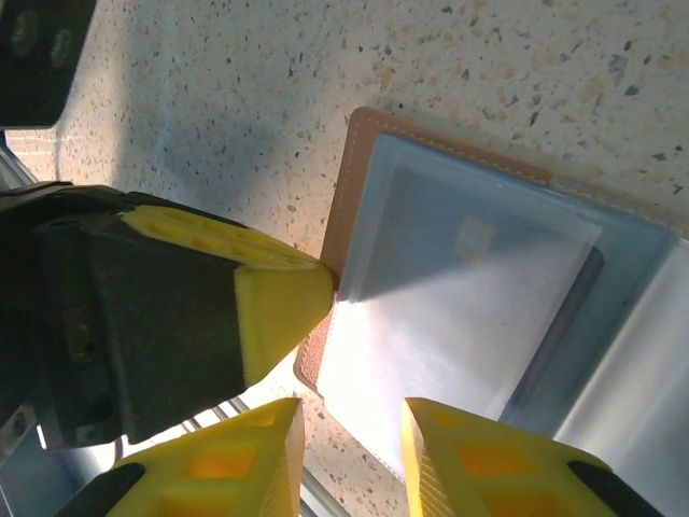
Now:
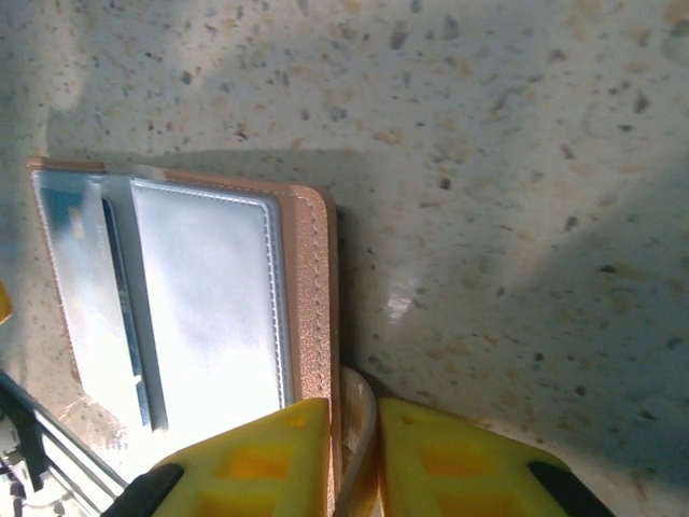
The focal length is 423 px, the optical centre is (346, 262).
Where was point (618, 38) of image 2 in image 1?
out of view
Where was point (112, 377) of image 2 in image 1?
hidden
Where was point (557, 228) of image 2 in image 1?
out of view
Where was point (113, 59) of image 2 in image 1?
out of view
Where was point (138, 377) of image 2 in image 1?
hidden
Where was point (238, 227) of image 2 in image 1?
out of view
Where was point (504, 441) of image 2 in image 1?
on the gripper
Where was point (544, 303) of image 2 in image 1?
out of view
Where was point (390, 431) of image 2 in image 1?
on the gripper
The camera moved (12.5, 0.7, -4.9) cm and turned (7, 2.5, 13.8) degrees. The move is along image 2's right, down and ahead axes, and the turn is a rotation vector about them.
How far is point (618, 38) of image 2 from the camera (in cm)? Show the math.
Same point in image 1: out of view, so can't triangulate
Depth: about 5.8 cm
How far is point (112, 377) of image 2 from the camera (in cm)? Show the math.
Same point in image 1: hidden, so can't triangulate
Depth: about 16.5 cm
